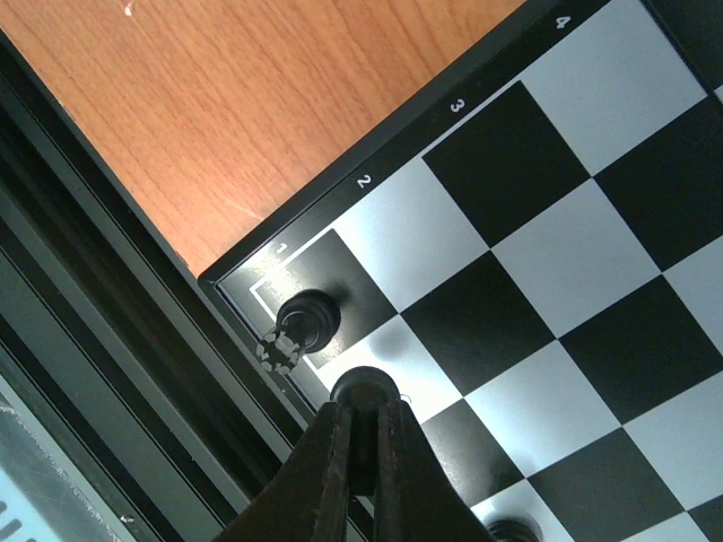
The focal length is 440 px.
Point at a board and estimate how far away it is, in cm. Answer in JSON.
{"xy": [517, 259], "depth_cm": 12.2}
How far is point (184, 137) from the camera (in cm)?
14.8
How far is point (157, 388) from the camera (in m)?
0.171
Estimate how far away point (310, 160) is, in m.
0.142
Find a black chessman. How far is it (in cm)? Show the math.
Pixel: (310, 318)
Endpoints: (280, 307), (312, 353)
Span in pixels = √((312 − 280)² + (353 − 307)²) = 56 px
Physical span ≈ 1.6 cm
Depth = focal length × physical span / span in pixels = 440 × 1.6 / 56 = 12.6 cm
